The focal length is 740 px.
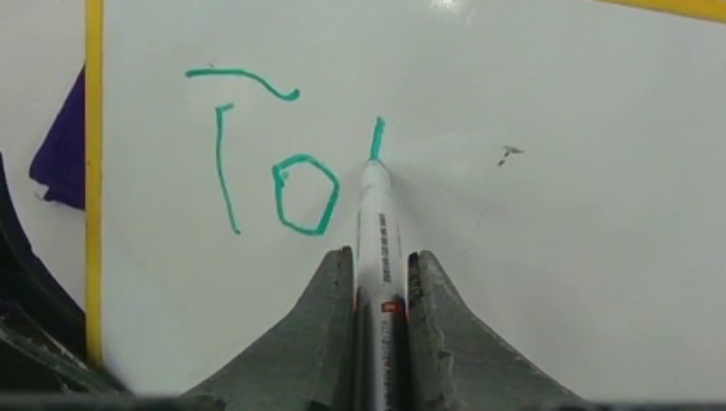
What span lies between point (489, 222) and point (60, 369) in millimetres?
156

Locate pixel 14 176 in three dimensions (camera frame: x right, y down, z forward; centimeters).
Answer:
(-22.1, -1.9, 47.5)

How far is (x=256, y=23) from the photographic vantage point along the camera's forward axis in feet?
0.68

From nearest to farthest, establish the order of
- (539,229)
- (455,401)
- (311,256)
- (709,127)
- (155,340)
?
(455,401) → (709,127) → (539,229) → (311,256) → (155,340)

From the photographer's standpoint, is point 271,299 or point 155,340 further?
point 155,340

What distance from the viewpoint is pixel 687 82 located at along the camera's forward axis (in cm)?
17.6

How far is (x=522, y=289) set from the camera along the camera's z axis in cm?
20.8

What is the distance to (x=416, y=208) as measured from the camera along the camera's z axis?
0.691ft

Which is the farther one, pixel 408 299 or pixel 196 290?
pixel 196 290

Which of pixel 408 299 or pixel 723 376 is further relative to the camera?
pixel 723 376

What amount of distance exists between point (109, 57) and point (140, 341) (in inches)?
3.95

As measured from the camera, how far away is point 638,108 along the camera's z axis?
18.2 cm

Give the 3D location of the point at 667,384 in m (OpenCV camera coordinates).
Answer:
(0.085, 0.050, 0.203)

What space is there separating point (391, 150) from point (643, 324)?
3.32 inches

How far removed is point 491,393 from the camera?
79 millimetres

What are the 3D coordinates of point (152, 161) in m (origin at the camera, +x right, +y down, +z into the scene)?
(-0.067, -0.014, 0.236)

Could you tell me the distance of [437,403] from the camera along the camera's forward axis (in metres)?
0.08

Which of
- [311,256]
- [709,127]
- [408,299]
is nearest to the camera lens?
[408,299]

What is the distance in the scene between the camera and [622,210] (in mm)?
191

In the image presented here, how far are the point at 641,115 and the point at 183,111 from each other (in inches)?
5.21

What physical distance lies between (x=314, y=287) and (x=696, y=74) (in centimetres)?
11.3

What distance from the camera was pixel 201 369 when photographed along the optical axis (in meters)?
0.26

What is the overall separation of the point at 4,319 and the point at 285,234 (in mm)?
99
